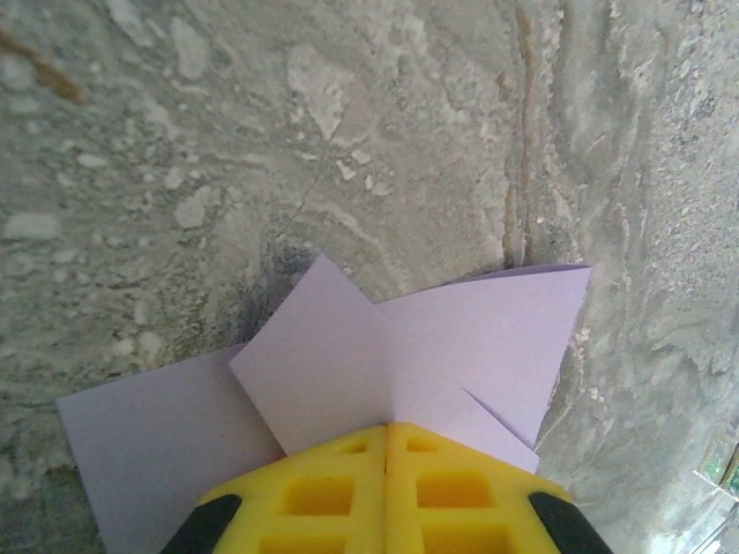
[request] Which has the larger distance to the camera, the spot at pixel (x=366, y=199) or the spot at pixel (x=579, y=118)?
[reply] spot at pixel (x=579, y=118)
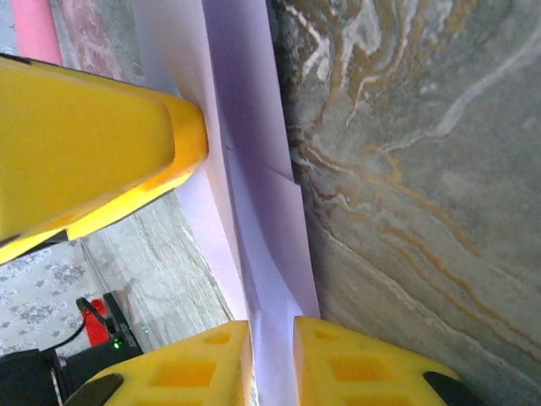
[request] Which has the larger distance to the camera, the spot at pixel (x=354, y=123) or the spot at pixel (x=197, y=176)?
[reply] spot at pixel (x=197, y=176)
